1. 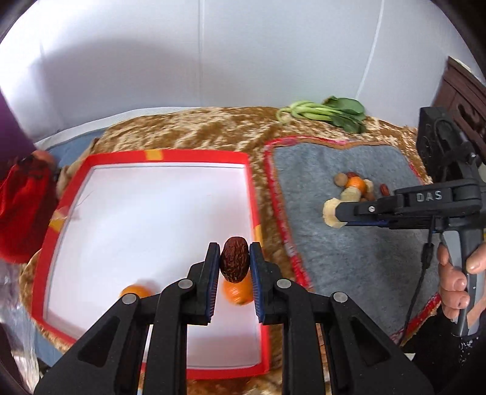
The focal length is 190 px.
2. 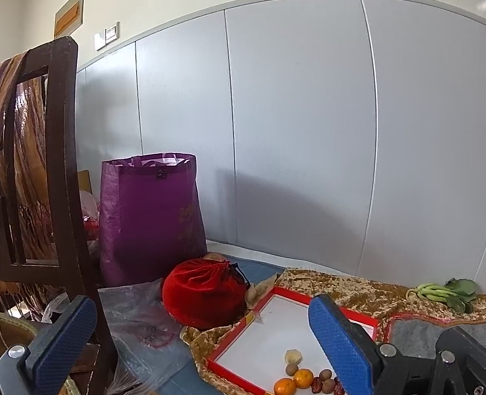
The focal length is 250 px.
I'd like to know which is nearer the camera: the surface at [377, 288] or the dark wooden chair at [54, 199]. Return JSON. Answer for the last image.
{"result": "dark wooden chair at [54, 199]"}
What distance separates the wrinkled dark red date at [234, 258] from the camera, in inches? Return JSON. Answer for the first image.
{"result_in": 4.3}
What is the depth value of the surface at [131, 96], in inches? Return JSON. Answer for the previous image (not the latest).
{"result_in": 12.9}
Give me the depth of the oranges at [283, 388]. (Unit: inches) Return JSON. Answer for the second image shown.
{"result_in": 11.8}
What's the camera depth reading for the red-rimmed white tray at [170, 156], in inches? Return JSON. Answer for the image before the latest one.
{"result_in": 10.1}
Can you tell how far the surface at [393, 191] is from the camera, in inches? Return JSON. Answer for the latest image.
{"result_in": 21.7}
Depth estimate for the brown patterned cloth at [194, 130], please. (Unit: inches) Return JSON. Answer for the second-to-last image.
{"result_in": 12.2}
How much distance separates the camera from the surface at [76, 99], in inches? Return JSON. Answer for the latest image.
{"result_in": 40.2}
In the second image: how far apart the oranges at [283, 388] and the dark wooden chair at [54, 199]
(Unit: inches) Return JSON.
{"result_in": 17.2}
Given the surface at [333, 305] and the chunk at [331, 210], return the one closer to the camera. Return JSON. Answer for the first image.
{"result": "surface at [333, 305]"}
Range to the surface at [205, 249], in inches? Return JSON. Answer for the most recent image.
{"result_in": 26.8}
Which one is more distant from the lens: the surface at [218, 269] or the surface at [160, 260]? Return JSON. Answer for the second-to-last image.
{"result": "surface at [160, 260]"}
